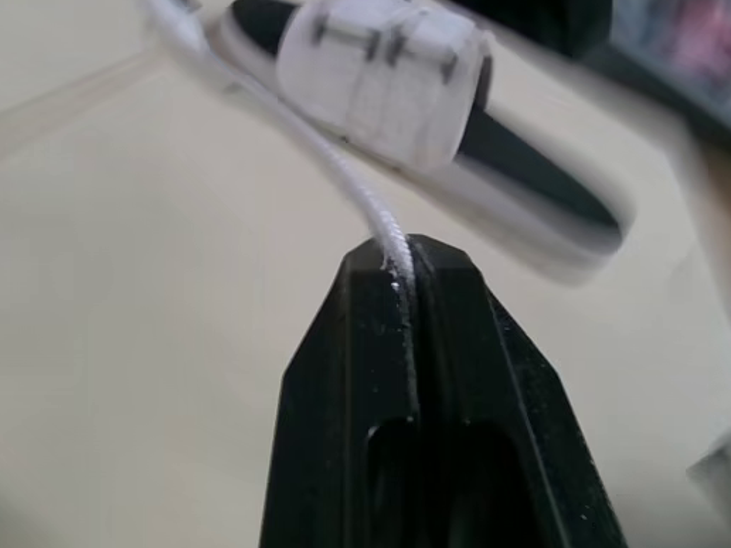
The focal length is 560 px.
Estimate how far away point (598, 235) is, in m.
0.31
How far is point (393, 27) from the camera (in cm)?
28.4
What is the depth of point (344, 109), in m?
0.30
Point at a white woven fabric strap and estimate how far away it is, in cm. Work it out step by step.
Pixel: (376, 65)
Opposite edges: (284, 41), (471, 103)
Size in the image = sqrt((471 - 284)^2 + (103 - 41)^2) = 197 px
True size: about 10.4 cm
Distance from the camera = focal length * true size / size in the image = 560 * 10.4 / 197 = 29.6 cm
